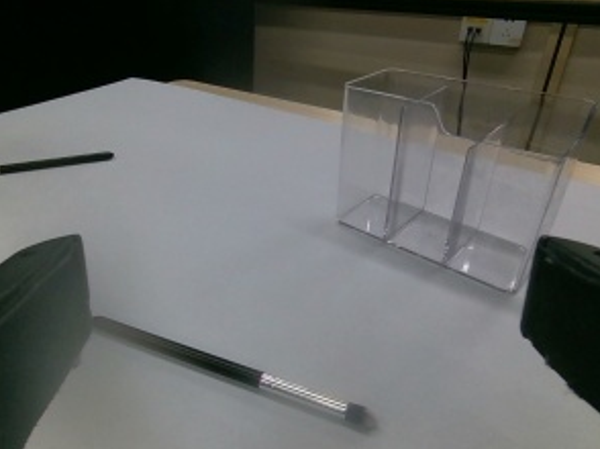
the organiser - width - 129 millimeters
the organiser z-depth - 239 millimeters
